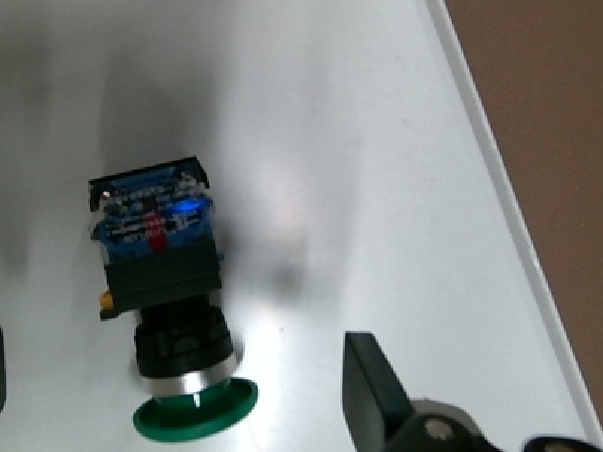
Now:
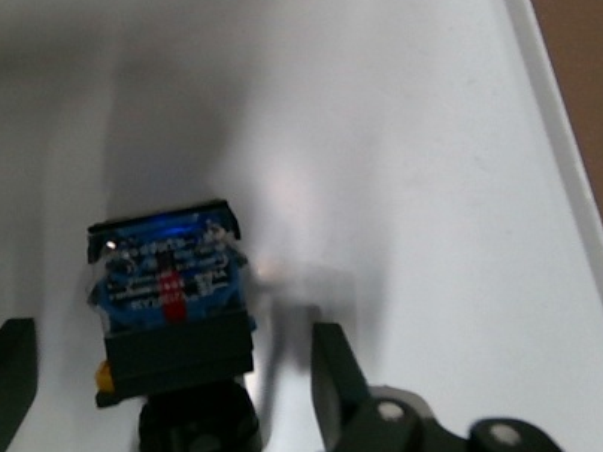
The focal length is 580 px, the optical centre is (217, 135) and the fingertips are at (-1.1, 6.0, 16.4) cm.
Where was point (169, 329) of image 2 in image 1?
[154, 256]
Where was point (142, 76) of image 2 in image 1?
[128, 64]
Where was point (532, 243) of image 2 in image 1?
[452, 188]
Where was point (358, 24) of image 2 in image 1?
[303, 14]
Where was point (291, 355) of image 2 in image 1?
[258, 285]
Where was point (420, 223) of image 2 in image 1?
[359, 174]
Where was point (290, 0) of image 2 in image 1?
out of view
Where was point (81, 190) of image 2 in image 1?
[81, 158]
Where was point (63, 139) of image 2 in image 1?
[65, 117]
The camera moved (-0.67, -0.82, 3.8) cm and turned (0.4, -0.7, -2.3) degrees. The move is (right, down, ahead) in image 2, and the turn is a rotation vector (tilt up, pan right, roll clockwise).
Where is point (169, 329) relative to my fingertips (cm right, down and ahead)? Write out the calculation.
Match in image 1: (154, 256)
Lens distortion: small
Without the rotation = (154, 256) rotated by (-0.4, 0.7, 2.3) degrees = (156, 258)
Parallax in y = 258 − 329 = -71 px
Pixels from centre = 258 − 135 = 123 px
Depth = (focal length × move down − pixels from centre × move ahead) ÷ parallax = (580 × (-0.82) − 123 × 3.8) ÷ (-71) = (-475.6 − 467.4) ÷ (-71) = -943 ÷ (-71) = 13.3 cm
Right of the camera = (x − centre x) × depth ÷ focal length = (169 − 217) × 13.3 ÷ 580 = -1.1 cm
Down from the camera = (y − centre y) × depth ÷ focal length = (329 − 135) × 13.3 ÷ 580 = 4.4 cm
From the fingertips = (right, down, depth) − fingertips = (-1.1, 4.4, 13.3) − (-1.1, 6.0, 16.4) = (0.0, -1.6, -3.1) cm
Between the fingers? no
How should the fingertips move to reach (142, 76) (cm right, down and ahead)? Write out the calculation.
Match in image 1: (128, 64)
Lens distortion: small, but the parallax is too slight for a reliable depth
Estimated depth ≈ 17.2 cm
Right of the camera = (x − centre x) × depth ÷ focal length = (142 − 217) × 17.2 ÷ 580 = -2.2 cm
Down from the camera = (y − centre y) × depth ÷ focal length = (76 − 135) × 17.2 ÷ 580 = -1.7 cm
From the fingertips = (right, down, depth) − fingertips = (-2.2, -1.7, 17.2) − (-1.1, 6.0, 16.4) = (-1.1, -7.7, 0.8) cm
Between the fingers? no
